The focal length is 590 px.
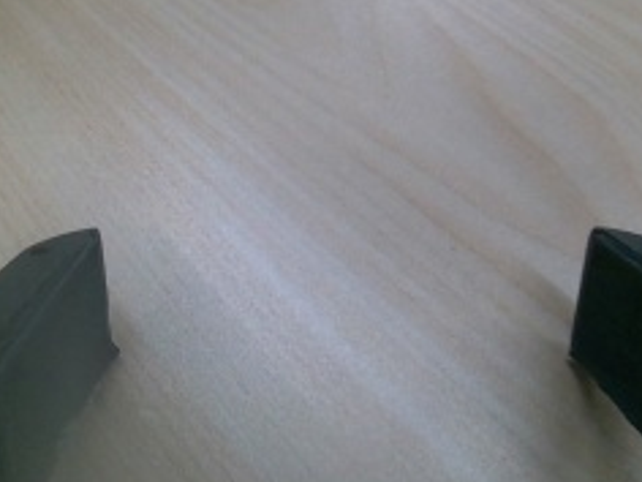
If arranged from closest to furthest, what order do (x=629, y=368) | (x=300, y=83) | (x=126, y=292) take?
(x=629, y=368) → (x=126, y=292) → (x=300, y=83)

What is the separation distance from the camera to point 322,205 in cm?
11.6

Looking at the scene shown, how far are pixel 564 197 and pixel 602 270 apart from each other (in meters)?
0.038

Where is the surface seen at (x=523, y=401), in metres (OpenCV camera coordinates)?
(0.033, 0.026, 0.100)

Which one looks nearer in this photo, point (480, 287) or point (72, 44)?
point (480, 287)

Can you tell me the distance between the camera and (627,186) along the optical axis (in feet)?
0.394

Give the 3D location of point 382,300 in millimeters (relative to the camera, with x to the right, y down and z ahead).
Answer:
(11, 11, 107)

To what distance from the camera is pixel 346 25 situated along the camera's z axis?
13.8cm

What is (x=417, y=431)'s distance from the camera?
9.7cm

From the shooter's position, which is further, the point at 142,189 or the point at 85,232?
the point at 142,189

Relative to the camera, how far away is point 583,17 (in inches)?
5.59

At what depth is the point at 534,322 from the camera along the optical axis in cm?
10.6

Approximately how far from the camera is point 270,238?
0.368ft

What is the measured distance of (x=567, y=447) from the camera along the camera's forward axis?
0.097m

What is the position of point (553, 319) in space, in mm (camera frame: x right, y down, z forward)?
(41, 14, 106)

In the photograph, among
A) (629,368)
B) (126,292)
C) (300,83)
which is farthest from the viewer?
(300,83)

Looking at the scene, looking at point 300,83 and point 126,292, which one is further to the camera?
point 300,83

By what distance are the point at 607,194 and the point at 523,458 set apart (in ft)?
0.181

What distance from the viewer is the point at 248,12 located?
140mm

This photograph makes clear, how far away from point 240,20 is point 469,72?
5.4 centimetres

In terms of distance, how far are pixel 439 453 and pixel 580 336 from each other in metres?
0.030

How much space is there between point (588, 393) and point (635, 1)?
9.9cm

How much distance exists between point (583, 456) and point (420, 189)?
54mm
